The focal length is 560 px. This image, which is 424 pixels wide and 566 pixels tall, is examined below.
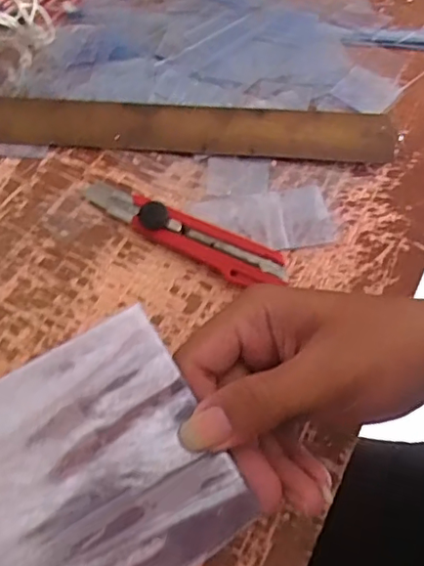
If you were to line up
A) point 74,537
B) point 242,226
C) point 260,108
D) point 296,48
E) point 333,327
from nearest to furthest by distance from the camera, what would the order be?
1. point 74,537
2. point 333,327
3. point 242,226
4. point 260,108
5. point 296,48

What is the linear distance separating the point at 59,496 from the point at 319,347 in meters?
0.124

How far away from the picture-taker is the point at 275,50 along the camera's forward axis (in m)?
0.510

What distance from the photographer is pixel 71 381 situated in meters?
0.247

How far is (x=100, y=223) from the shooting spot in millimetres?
416

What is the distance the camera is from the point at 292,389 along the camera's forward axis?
244 mm

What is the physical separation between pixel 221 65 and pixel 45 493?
391mm

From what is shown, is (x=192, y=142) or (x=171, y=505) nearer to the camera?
(x=171, y=505)

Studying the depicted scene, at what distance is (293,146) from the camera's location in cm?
44.4

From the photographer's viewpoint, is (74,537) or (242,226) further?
(242,226)

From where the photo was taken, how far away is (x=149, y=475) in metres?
0.243

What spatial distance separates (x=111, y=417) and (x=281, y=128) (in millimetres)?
293

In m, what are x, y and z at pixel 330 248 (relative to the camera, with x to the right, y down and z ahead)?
(0.085, -0.025, 0.406)

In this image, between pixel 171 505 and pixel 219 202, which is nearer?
pixel 171 505

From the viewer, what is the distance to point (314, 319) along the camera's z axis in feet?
0.853

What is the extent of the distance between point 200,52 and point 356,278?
260 mm

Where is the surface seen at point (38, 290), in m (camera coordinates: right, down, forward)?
(-0.120, 0.005, 0.386)

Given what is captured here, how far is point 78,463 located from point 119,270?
177mm

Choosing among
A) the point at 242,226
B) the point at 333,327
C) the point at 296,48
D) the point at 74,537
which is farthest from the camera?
the point at 296,48

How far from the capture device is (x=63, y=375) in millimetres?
247

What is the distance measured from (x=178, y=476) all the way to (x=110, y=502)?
0.097 ft

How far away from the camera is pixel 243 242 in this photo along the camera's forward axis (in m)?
0.391

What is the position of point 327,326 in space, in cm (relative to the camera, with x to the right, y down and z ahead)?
(5.2, 1.9, 25.6)
